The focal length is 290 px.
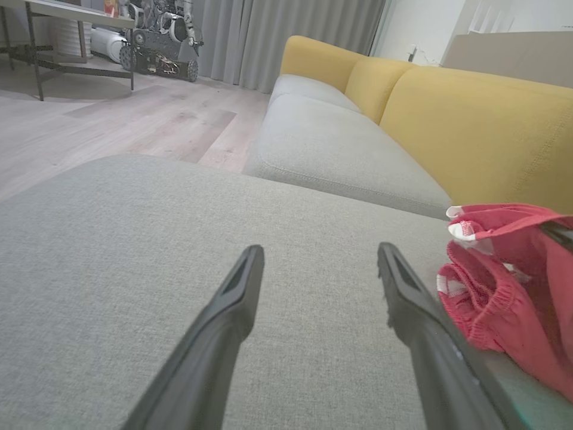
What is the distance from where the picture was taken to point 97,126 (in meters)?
1.500

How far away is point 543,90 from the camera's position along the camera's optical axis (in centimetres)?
63.6

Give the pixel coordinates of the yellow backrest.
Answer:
(504, 119)

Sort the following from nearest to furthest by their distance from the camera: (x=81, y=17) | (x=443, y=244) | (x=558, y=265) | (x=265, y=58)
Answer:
(x=558, y=265)
(x=443, y=244)
(x=81, y=17)
(x=265, y=58)

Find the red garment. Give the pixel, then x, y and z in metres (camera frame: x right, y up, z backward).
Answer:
(509, 298), at (0.186, -0.070, -0.219)

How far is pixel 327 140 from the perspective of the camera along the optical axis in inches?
33.14

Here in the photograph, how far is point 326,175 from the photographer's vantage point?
26.64 inches

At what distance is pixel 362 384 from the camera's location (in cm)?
20.6

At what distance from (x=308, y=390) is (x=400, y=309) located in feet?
0.513

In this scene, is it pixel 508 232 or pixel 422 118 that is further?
pixel 422 118

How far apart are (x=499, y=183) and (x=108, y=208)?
0.789 meters

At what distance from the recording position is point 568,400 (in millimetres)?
217

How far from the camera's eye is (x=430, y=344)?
63mm

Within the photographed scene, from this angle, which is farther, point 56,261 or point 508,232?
point 56,261

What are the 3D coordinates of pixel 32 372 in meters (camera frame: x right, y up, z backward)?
(-0.156, -0.097, -0.183)

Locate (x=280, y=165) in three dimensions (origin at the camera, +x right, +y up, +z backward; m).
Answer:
(-0.011, 0.112, -0.675)

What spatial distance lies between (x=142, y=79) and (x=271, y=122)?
2.196 m

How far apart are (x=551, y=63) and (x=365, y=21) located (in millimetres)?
2846

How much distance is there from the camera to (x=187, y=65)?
301.4 centimetres
